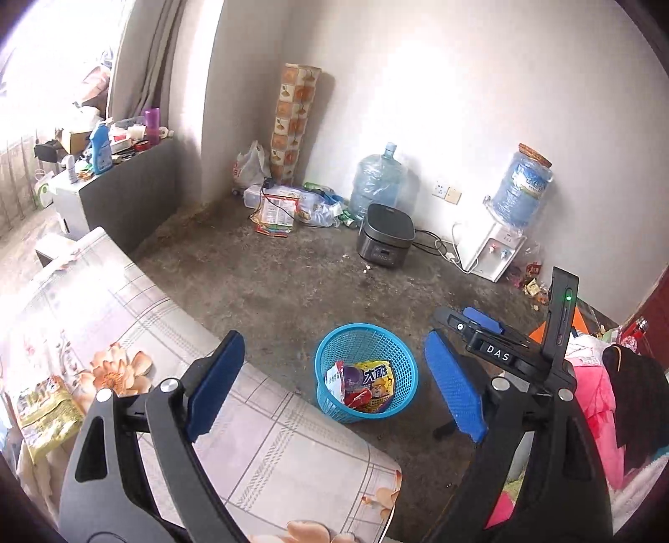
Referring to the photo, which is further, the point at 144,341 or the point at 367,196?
the point at 367,196

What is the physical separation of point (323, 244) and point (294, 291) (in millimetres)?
343

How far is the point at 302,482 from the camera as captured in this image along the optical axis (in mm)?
165

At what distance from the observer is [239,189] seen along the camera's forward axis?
1.348m

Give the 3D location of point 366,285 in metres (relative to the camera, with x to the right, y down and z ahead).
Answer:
(0.130, 0.085, 1.092)

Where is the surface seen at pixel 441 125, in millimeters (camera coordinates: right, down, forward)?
(588, -784, 1202)

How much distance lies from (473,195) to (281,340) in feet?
4.418

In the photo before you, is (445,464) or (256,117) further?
(256,117)

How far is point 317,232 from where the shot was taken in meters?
1.304

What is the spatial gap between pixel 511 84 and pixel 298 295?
61.98 inches

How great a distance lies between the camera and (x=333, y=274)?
1094 millimetres

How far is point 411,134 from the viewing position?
128.7 cm

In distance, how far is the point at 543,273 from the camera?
1419 millimetres

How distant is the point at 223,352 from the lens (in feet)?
0.299

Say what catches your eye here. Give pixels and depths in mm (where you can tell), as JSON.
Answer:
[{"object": "floral tablecloth", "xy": [267, 451], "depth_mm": 181}, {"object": "rice cooker", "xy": [384, 236], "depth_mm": 1079}, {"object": "yellow-green snack bag", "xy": [45, 412]}, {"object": "yellow snack wrapper", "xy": [374, 386]}, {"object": "blue mesh waste basket", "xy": [403, 368]}]

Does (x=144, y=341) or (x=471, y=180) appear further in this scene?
(x=471, y=180)

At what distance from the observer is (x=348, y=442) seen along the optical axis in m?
0.211

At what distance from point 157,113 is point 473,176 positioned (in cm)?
169.1
